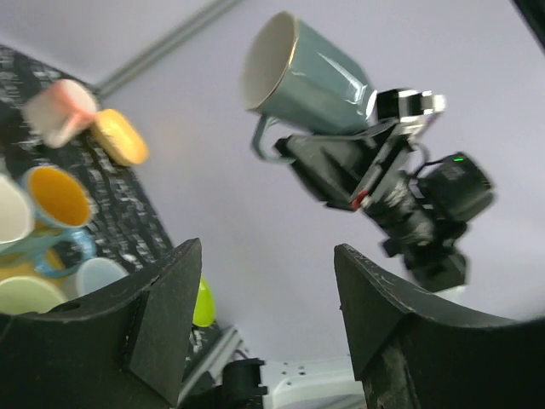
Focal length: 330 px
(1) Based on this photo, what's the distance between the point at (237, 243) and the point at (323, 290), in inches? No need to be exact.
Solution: 10 inches
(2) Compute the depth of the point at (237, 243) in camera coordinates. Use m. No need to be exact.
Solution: 0.86 metres
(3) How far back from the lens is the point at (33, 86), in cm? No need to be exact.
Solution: 64 centimetres
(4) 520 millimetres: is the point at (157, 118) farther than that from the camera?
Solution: yes
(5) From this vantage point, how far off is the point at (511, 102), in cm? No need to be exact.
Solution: 72 centimetres
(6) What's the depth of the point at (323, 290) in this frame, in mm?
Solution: 831 millimetres
